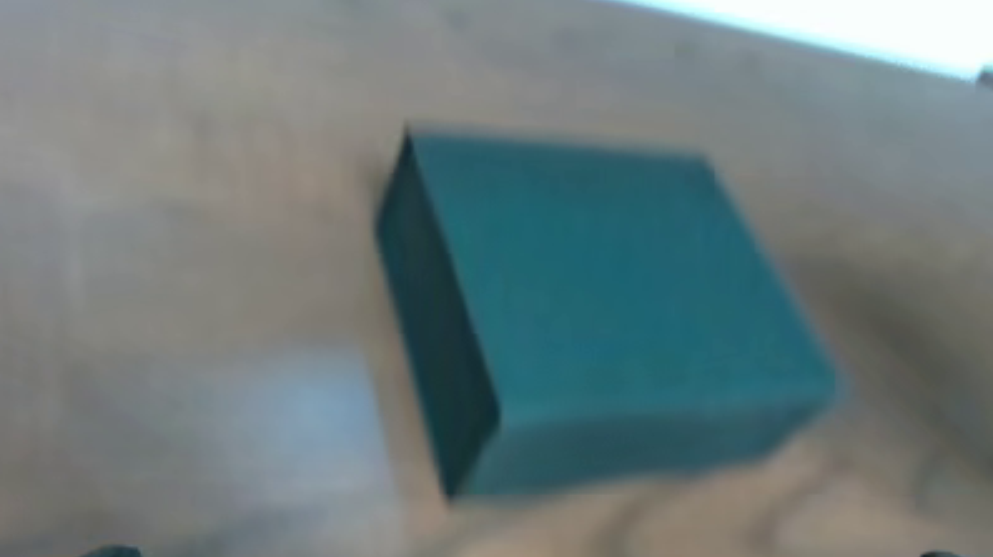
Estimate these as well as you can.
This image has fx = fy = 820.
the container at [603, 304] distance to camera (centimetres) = 39.9
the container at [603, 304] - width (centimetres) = 21.2
